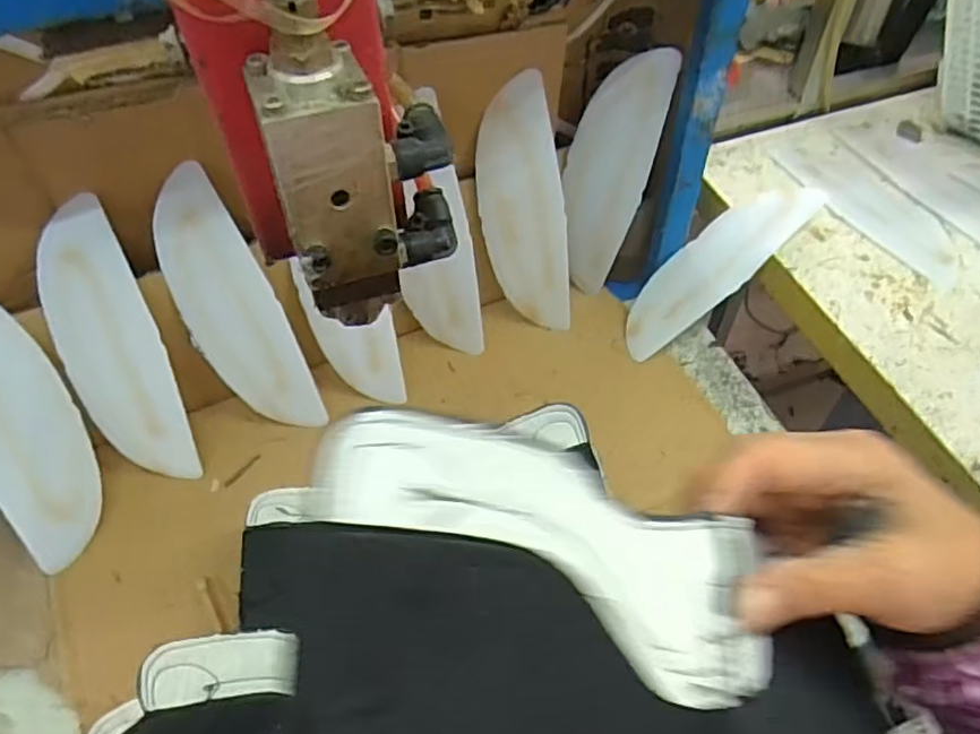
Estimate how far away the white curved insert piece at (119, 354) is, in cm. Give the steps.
Edge pixels: (71, 197), (188, 479)
True size ≈ 23.2 cm
Apparent size = √((188 − 71)² + (479 − 197)²) = 305 px
Focal length ≈ 690 px
Distance = focal length × true size / apparent size = 690 × 23.2 / 305 = 52.5 cm
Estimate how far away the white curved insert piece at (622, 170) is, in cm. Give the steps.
Edge pixels: (657, 48), (585, 293)
True size ≈ 22.8 cm
Apparent size = √((657 − 585)² + (293 − 48)²) = 255 px
Distance = focal length × true size / apparent size = 690 × 22.8 / 255 = 61.7 cm
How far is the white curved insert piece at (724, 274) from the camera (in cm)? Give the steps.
Edge pixels: (626, 347), (812, 188)
True size ≈ 22.9 cm
Apparent size = √((812 − 626)² + (347 − 188)²) = 245 px
Distance = focal length × true size / apparent size = 690 × 22.9 / 245 = 64.5 cm
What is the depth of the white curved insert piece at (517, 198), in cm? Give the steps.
Edge pixels: (518, 72), (551, 330)
True size ≈ 22.5 cm
Apparent size = √((551 − 518)² + (330 − 72)²) = 260 px
Distance = focal length × true size / apparent size = 690 × 22.5 / 260 = 59.7 cm
